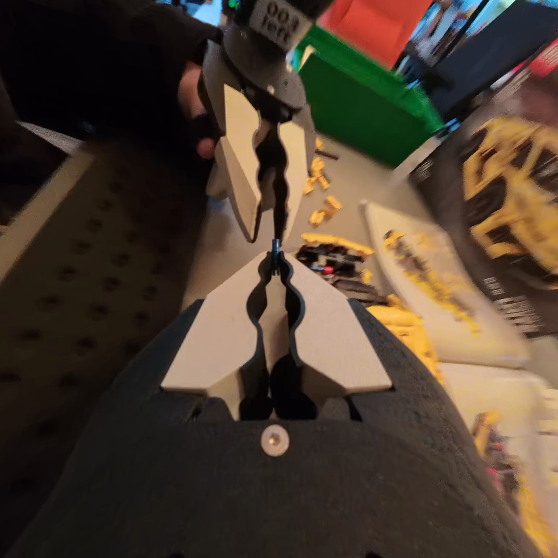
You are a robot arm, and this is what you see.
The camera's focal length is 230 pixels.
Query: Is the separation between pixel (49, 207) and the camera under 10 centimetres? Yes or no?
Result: no
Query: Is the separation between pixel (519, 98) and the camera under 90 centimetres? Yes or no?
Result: yes
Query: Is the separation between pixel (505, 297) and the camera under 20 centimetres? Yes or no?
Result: no
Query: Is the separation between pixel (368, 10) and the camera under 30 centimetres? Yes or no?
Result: no
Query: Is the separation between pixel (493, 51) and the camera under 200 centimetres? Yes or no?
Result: yes
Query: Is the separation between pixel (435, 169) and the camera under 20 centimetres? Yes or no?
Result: no
